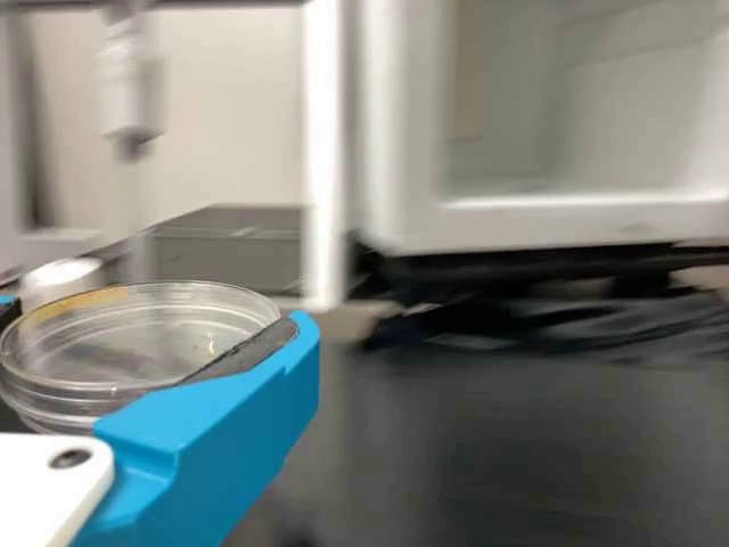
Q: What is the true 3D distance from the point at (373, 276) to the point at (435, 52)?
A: I'd say 18.0 cm.
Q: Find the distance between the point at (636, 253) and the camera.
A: It's about 42.5 cm away.
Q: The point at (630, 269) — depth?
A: I'd estimate 42.1 cm.
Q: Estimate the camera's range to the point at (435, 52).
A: I'd say 32.4 cm.
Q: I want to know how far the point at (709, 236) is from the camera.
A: Approximately 41.6 cm.
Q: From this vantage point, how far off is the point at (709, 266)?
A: Roughly 44.0 cm.
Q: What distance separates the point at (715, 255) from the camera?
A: I'd estimate 43.7 cm.
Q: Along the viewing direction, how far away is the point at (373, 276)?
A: Close to 43.0 cm.
